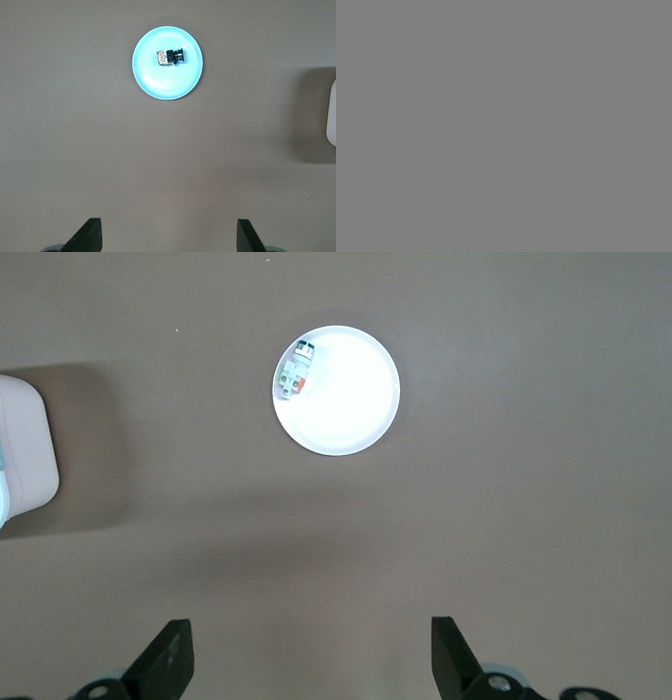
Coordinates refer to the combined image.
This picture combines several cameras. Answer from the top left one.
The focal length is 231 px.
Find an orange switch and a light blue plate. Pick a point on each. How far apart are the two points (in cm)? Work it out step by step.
Orange switch: at (171, 56), depth ~ 59.0 cm
Light blue plate: at (164, 83), depth ~ 62.1 cm
Offset in the image plane ~ 6.5 cm
Depth offset = 62.1 - 59.0 = 3.1 cm
Distance = sqrt(offset in the image plane**2 + depth offset**2) = sqrt(6.5**2 + 3.1**2) = 7.2 cm
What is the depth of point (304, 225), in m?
0.674
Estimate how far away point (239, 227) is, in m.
0.147
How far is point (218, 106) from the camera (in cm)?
62.8
